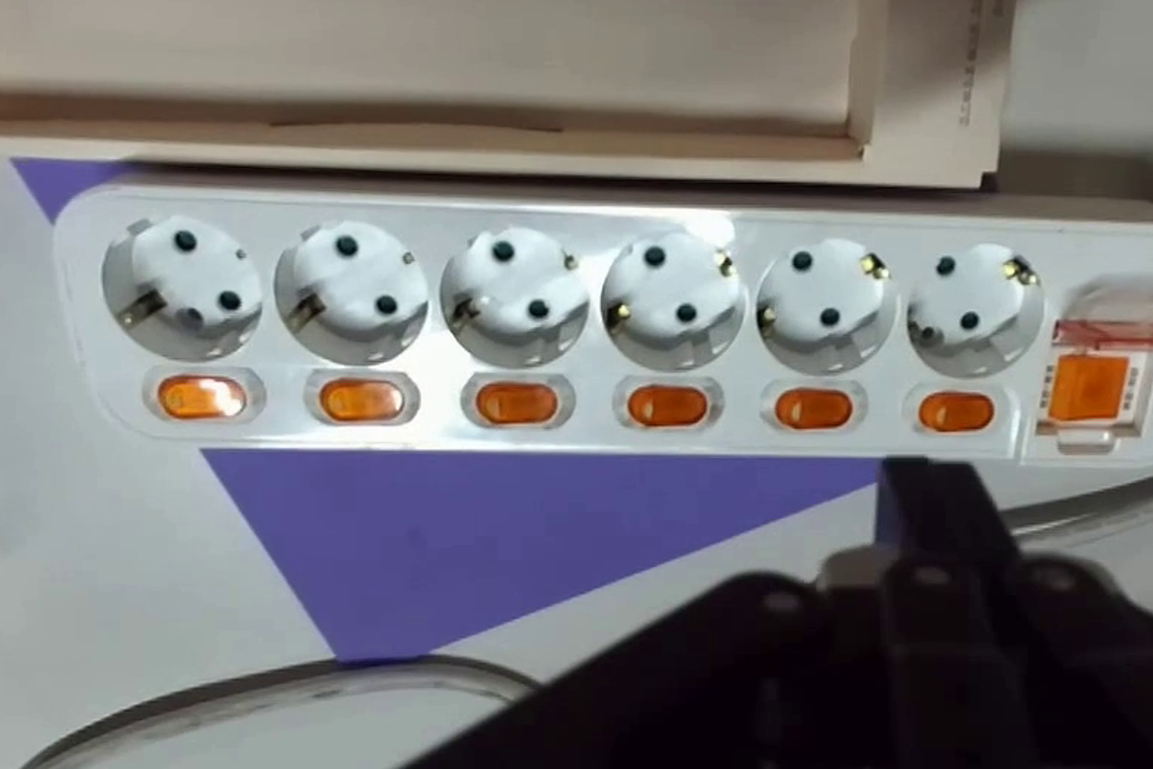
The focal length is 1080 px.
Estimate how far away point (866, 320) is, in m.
0.316
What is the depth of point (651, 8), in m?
0.298
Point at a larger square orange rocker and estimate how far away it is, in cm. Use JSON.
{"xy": [1087, 389], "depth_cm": 31.7}
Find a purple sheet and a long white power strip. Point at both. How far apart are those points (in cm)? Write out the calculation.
Purple sheet: pixel (496, 538), depth: about 36.1 cm
Long white power strip: pixel (595, 357), depth: about 29.7 cm
Gap in the image plane: about 7.1 cm
Depth gap = 36.1 - 29.7 = 6.4 cm
Straight-line distance = sqrt(gap in the image plane^2 + depth gap^2) = sqrt(7.1^2 + 6.4^2) = 9.6 cm
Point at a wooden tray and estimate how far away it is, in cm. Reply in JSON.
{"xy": [938, 22], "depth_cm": 28.0}
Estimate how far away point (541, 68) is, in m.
0.301
